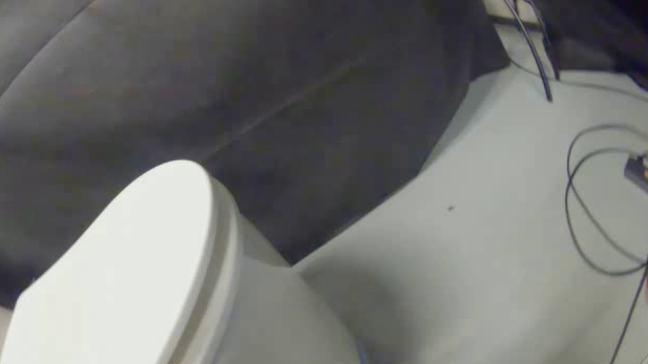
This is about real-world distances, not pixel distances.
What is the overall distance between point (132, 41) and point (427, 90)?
0.446 m

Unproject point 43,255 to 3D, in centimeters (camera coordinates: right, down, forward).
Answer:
(-53.5, 13.1, 47.4)

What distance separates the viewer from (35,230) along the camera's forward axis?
0.448 meters

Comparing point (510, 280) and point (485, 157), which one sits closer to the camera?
point (510, 280)

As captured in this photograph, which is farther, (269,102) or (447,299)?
(269,102)

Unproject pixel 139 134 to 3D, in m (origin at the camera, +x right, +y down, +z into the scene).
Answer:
(-0.260, -0.094, 0.444)

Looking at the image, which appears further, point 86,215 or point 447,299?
point 86,215

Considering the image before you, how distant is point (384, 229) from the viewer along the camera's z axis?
0.511m

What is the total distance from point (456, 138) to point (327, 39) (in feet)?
0.980

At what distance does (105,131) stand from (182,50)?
0.586 ft

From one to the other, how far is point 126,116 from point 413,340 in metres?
0.500

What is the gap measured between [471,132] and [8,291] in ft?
3.274

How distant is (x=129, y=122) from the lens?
1.404ft

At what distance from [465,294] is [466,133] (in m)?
0.355

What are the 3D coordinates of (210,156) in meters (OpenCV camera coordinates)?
(-0.167, -0.048, 0.494)

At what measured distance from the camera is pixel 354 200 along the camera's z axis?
0.603 m

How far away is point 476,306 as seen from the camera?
1.063 feet

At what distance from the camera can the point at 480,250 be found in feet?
1.256

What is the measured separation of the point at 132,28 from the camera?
1.171 ft

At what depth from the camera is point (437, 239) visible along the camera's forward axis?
1.433ft

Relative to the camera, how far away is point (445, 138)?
0.604 m
